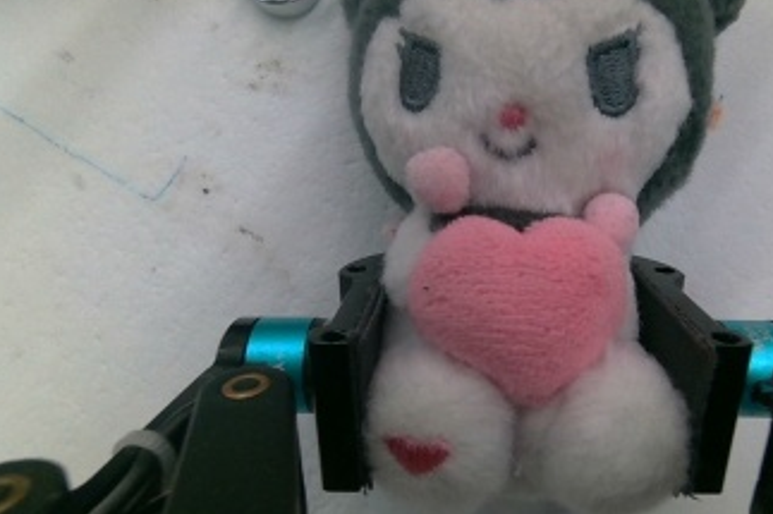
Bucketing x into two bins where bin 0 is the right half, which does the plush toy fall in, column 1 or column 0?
Column 0

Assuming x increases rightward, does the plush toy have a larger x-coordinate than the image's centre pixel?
Yes

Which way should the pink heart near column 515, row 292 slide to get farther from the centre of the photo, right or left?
Right

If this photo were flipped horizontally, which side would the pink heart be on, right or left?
Left

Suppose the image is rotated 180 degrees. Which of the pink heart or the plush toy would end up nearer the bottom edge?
The plush toy

